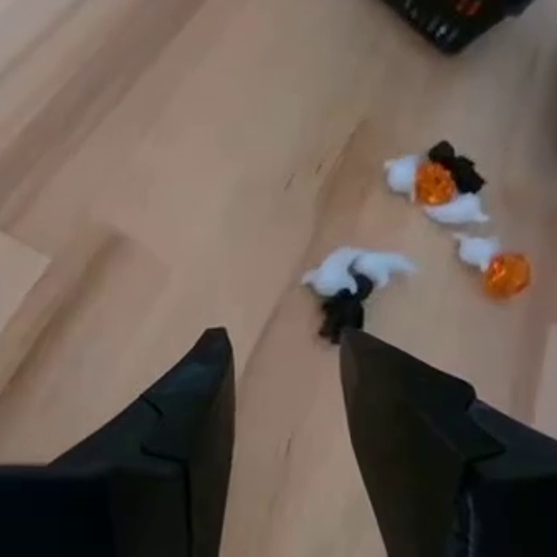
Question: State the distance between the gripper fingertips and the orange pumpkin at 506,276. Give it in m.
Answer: 0.211 m

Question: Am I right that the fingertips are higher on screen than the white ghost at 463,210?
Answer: no

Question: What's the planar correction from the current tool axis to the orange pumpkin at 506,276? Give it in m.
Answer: 0.124 m to the right / 0.046 m down

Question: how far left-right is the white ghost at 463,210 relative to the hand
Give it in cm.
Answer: 10.7 cm to the right

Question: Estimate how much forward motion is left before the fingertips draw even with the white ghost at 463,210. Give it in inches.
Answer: 7.4 in

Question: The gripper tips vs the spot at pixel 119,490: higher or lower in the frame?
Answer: higher

